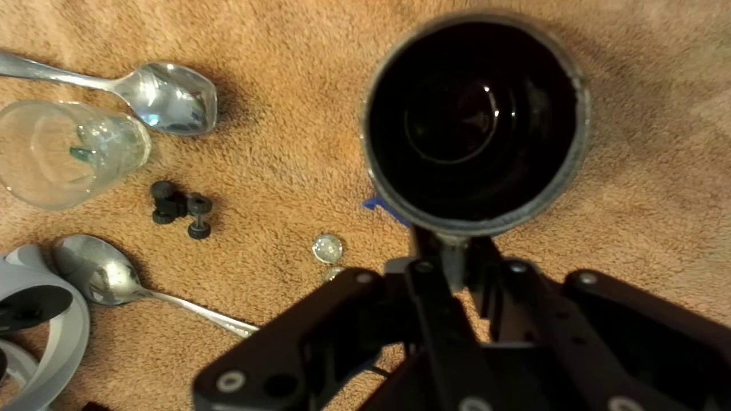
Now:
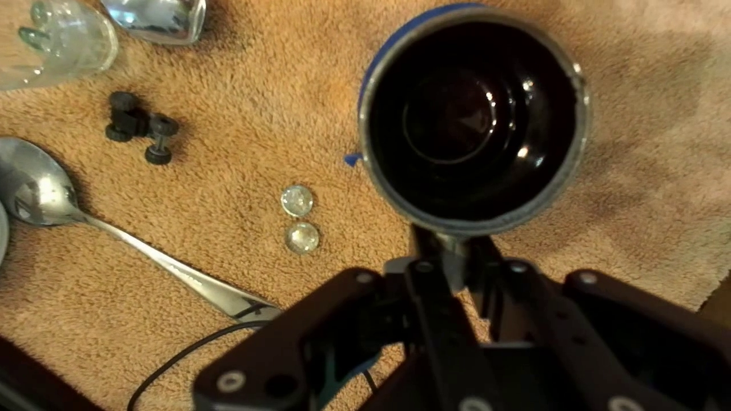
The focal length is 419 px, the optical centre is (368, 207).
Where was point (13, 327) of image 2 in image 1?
[106, 394]
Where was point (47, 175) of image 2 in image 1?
[112, 261]
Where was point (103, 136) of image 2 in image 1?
[151, 220]
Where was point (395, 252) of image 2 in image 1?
hidden
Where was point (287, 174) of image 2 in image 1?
[315, 226]
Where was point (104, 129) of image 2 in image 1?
[151, 214]
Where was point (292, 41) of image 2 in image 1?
[297, 107]
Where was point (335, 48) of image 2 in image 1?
[338, 106]
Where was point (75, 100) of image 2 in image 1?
[124, 195]
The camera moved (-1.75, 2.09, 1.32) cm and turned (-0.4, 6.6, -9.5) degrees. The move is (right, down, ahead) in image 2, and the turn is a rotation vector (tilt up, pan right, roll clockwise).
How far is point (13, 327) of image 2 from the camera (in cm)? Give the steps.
In image 1: (106, 394)
Lens distortion: small
Corrected for the turn = (106, 394) rotated by (0.4, -6.6, 9.5) degrees = (4, 353)
Parallax in y = 353 - 327 = 26 px
Pixels from centre = 353 - 207 = 146 px
Depth = (focal length * move down - pixels from centre * move ahead) / parallax = (419 * 2.09 - 146 * 1.32) / 26 = (875.71 - 192.72) / 26 = 682.99 / 26 = 26.3 cm
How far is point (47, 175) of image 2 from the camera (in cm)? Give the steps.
In image 1: (112, 261)
Lens distortion: small
Corrected for the turn = (112, 261) rotated by (0.4, -6.6, 9.5) degrees = (35, 212)
Parallax in y = 212 - 175 = 37 px
Pixels from centre = 212 - 207 = 5 px
Depth = (focal length * move down - pixels from centre * move ahead) / parallax = (419 * 2.09 - 5 * 1.32) / 37 = (875.71 - 6.6) / 37 = 869.11 / 37 = 23.5 cm
